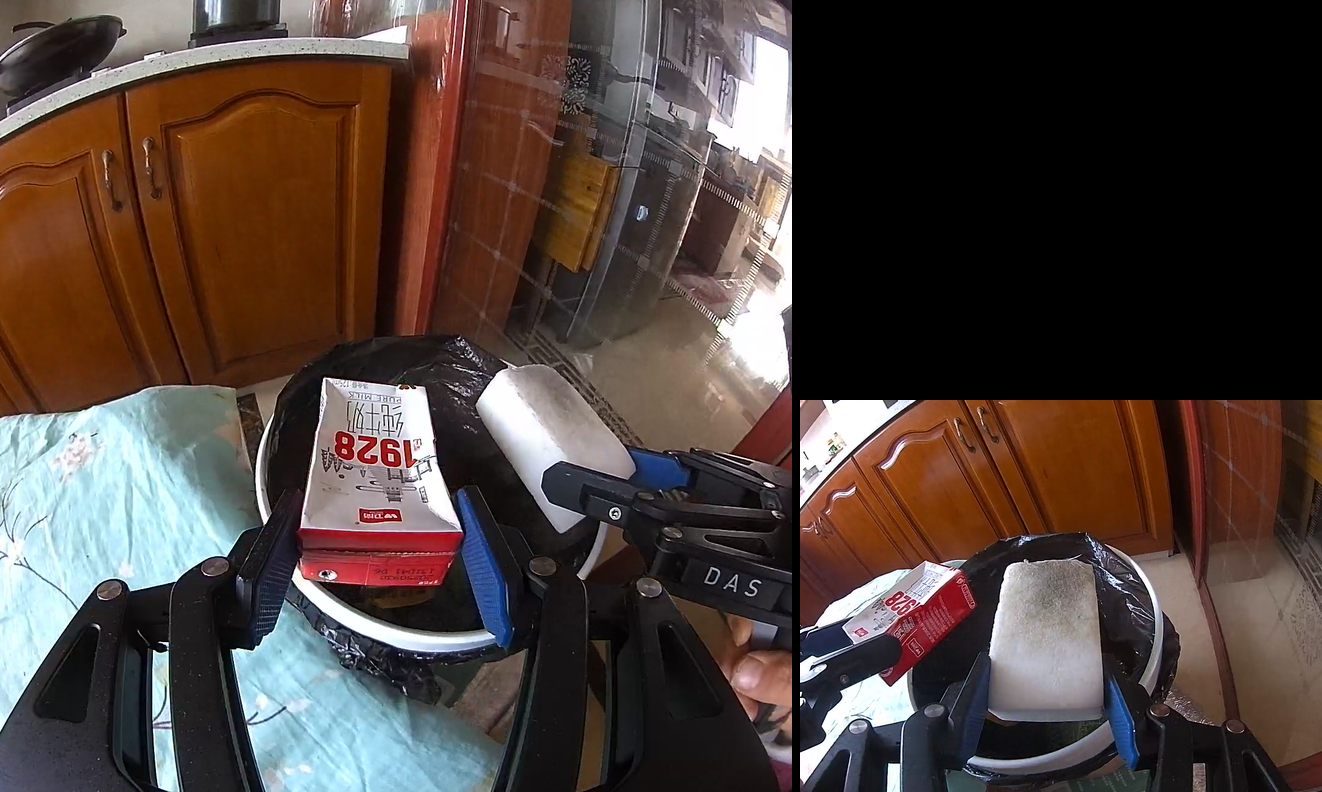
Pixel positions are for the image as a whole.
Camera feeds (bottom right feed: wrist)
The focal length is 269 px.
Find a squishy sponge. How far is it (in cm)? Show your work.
Location: (1050, 635)
Edge pixels: (991, 640), (1101, 640)
Size in pixels = 1101 − 991 = 110 px
Actual size ≈ 4.8 cm
Distance = focal length × actual size ÷ size in pixels = 269 × 4.8 ÷ 110 = 11.7 cm
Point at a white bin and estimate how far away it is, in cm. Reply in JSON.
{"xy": [1152, 657], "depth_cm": 13.7}
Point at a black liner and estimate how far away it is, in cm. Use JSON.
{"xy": [1126, 570], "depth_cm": 19.2}
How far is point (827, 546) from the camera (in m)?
0.99
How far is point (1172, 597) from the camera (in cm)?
75.4
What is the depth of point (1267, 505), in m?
0.25
